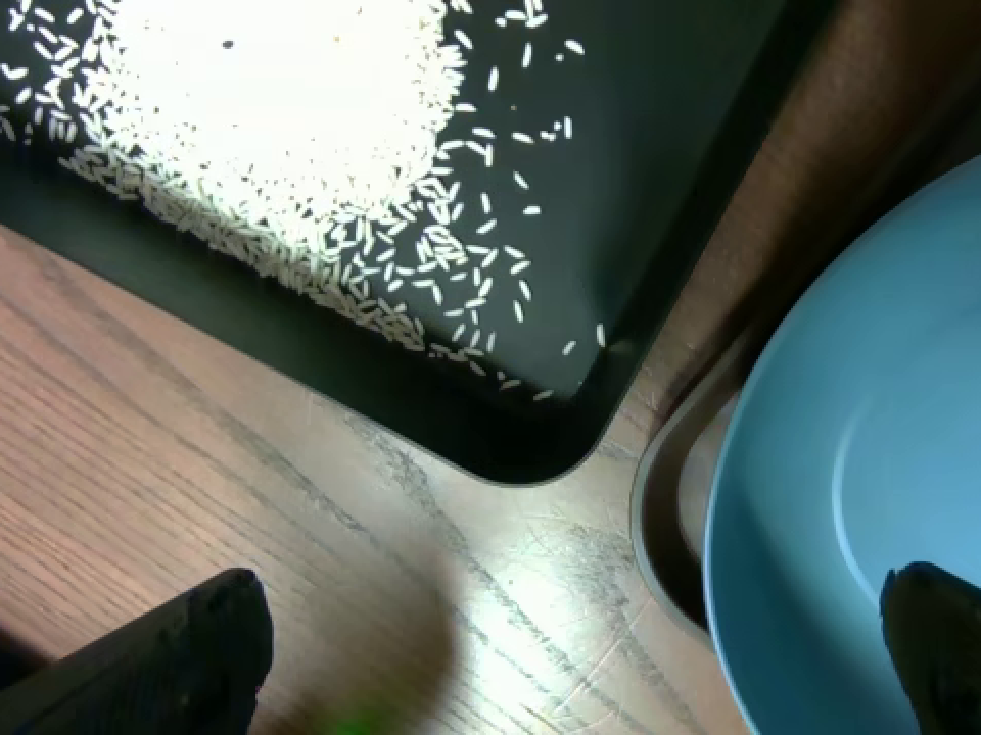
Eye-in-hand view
how much do we shift the wrist sideways to center the fingers on the black tray located at [681, 74]
[1] left: 3 centimeters
[2] right: 3 centimeters
[2]

how far is the black tray located at [681, 74] off the gripper line vertically in the hand cam
[1] down: 6 centimeters
[2] up: 6 centimeters
[2]

In the approach direction, what's the distance between the fingertips and the black tray located at [681, 74]?
[1] 25 centimeters
[2] 13 centimeters
[3] 49 centimeters
[2]

